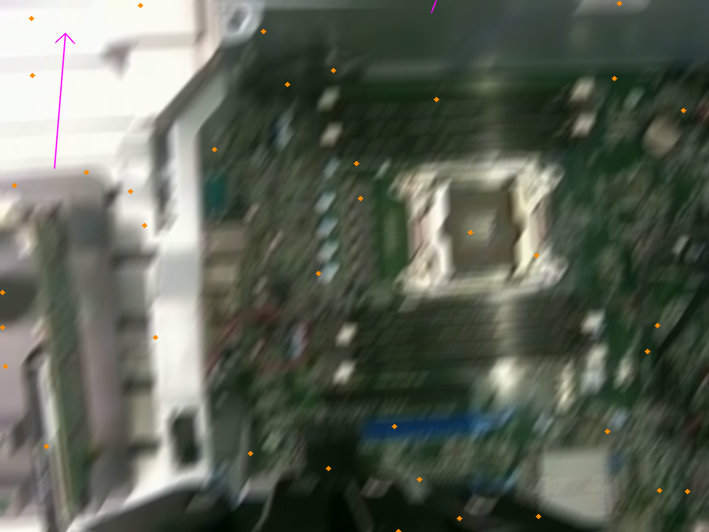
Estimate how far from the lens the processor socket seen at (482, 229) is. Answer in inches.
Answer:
14 inches.
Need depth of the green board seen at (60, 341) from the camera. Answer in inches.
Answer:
12 inches.
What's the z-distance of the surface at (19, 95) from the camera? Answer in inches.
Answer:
14 inches.
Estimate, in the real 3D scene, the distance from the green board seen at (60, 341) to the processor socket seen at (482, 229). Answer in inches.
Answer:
10 inches.
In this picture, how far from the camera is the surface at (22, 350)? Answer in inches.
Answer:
14 inches.
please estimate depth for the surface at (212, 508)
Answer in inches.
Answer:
4 inches.
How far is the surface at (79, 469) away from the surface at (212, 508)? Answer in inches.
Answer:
10 inches.
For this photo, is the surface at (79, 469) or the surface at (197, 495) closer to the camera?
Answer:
The surface at (197, 495).
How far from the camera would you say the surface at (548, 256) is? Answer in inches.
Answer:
15 inches.
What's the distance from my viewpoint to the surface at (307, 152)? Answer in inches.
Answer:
14 inches.
